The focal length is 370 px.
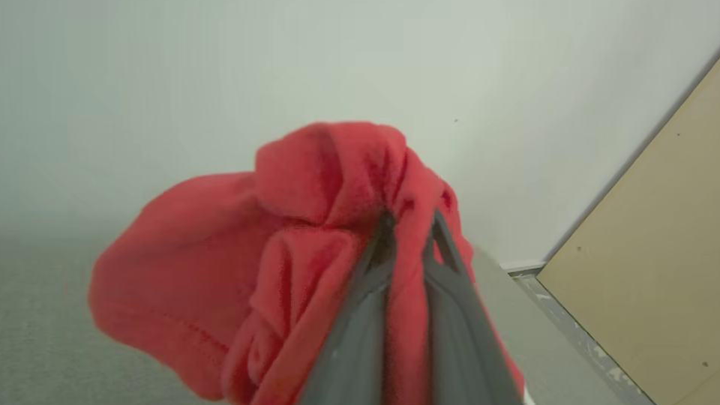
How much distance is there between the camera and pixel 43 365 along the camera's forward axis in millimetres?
262

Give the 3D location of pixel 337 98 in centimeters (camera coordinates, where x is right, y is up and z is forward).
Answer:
(-3.2, 15.0, 53.6)

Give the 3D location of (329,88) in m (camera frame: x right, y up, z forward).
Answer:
(-0.041, 0.160, 0.522)

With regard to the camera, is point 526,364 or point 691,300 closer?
point 526,364

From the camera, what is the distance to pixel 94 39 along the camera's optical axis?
379mm

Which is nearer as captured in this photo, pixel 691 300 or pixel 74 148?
pixel 74 148

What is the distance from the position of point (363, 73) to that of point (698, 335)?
0.95m

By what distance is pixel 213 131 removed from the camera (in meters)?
0.49

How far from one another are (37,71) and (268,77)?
0.731 ft

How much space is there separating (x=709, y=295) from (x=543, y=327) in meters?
0.50

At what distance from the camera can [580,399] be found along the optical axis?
0.46 metres

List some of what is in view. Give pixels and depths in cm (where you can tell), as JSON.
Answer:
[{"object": "pale wall", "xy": [223, 35], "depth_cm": 42.9}, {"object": "garment", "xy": [223, 276]}]

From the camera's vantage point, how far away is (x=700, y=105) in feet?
2.50

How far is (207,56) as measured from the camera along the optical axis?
434 millimetres

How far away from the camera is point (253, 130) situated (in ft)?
1.67

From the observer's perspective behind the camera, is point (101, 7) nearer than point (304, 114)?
Yes

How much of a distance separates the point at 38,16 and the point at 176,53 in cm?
11.6

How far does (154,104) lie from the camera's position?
1.438 feet
